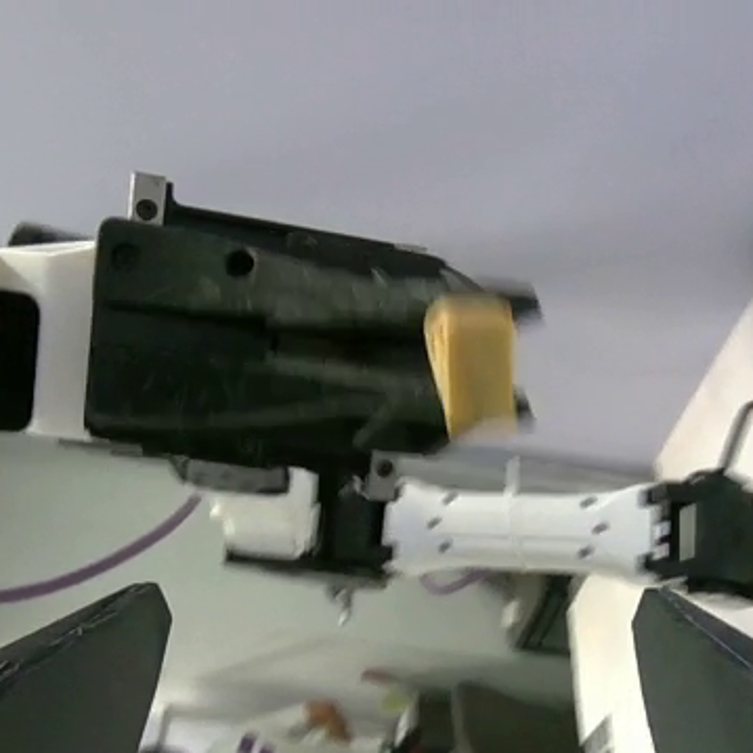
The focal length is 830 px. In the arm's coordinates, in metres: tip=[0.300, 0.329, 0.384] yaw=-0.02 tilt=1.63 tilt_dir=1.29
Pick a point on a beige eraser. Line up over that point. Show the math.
Beige eraser: at (468, 328)
Where the gripper would land: right of the picture
Gap right in the picture ≈ 0.033 m (measured parallel to the ground, though from here the point appears left of the landing spot)
Gap up in the picture ≈ 0.050 m
Picture right, in the arm's axes = (cos(yaw), sin(yaw)) = (cos(-0.02), sin(-0.02)) = (1.000, -0.020)
Picture up, in the arm's axes = (-sin(yaw), cos(yaw)) = (0.020, 1.000)
Move = gap right × picture right + gap up × picture up = 0.033 × (1.000, -0.020) + 0.050 × (0.020, 1.000) = (0.034, 0.049) m
Target = tip + move = (0.300, 0.329) + (0.034, 0.049) = (0.334, 0.378) m
Length of the move = √(0.034² + 0.049²) = 0.060 m
Already lined up (within 0.02 m)? 0.060 ≥ 0.02, so no
